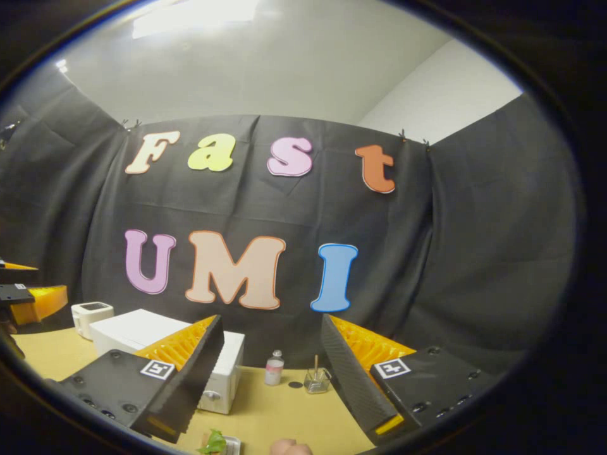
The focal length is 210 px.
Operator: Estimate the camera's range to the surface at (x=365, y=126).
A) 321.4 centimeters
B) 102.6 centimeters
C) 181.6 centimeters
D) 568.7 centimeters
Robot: C)
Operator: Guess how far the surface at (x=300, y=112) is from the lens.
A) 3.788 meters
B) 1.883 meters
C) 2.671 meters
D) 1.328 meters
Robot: B)
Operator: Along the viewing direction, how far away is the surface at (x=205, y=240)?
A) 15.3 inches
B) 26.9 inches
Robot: B)
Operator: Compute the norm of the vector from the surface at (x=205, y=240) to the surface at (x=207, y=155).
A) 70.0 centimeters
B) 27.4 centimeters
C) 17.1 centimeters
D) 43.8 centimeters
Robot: D)
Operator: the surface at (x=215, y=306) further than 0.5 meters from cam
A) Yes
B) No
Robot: A)
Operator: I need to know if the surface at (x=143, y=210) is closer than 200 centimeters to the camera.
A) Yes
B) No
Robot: A)
